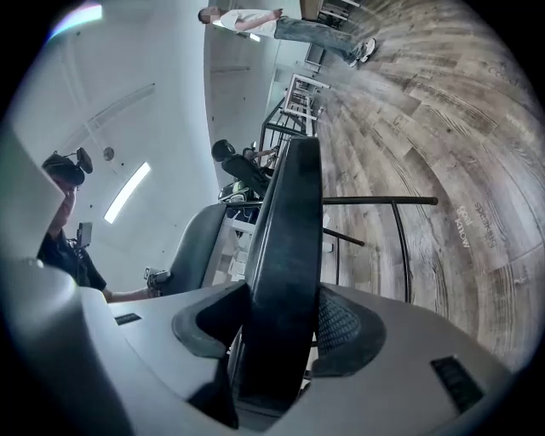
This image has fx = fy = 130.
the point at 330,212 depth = 0.982 m.
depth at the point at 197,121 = 2.055 m.
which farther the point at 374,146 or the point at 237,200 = The point at 237,200.
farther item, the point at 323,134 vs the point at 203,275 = The point at 323,134.
